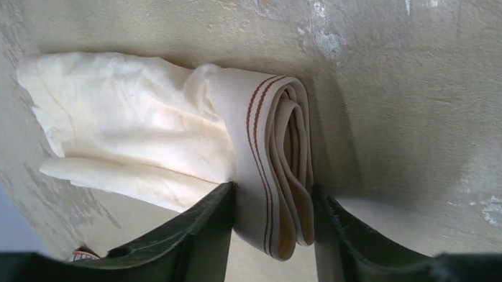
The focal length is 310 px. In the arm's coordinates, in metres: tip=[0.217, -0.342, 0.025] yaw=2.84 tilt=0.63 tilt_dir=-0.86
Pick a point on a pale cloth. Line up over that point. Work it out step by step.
Pale cloth: pixel (162, 129)
Spot straight below the gripper: (272, 189)
Gap right in the picture ≈ -0.068 m
Gap up in the picture ≈ 0.016 m
Picture right, in the arm's axes = (cos(yaw), sin(yaw)) = (cos(2.84), sin(2.84)) = (-0.955, 0.297)
Picture up, in the arm's axes = (-sin(yaw), cos(yaw)) = (-0.297, -0.955)
Move = gap right × picture right + gap up × picture up = -0.068 × (-0.955, 0.297) + 0.016 × (-0.297, -0.955) = (0.060, -0.035) m
New position = tip + move = (0.217, -0.342) + (0.060, -0.035) = (0.277, -0.377) m
Distance to move = √(0.060² + (-0.035)²) = 0.069 m
Lined up to begin with (within 0.02 m)? 0.069 ≥ 0.02, so no
